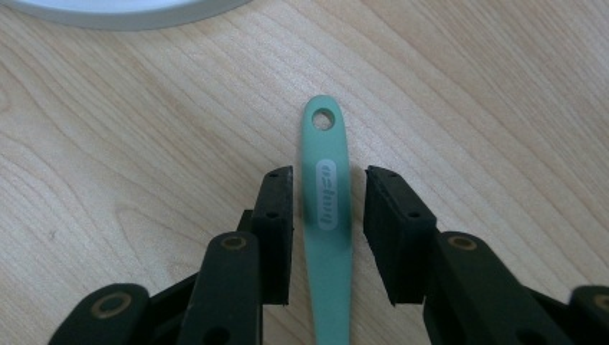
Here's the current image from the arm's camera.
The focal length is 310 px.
What's the range from the camera to the counter seen at 503,108? Its depth is about 0.117 metres.
Estimate depth: the spot at pixel 23,203. It's about 0.114 metres away.
How far is the green handle seen at 326,216 from where the picture was taken? Roughly 0.110 metres.
Distance between the green handle seen at 326,216 and the counter seen at 503,108 please Just about 0.078 metres.
How far off is the spot at pixel 486,38 from whoever took this picture? Around 0.116 metres.
The spot at pixel 181,256 or the spot at pixel 236,263: which one is farther away from the camera? It's the spot at pixel 181,256.
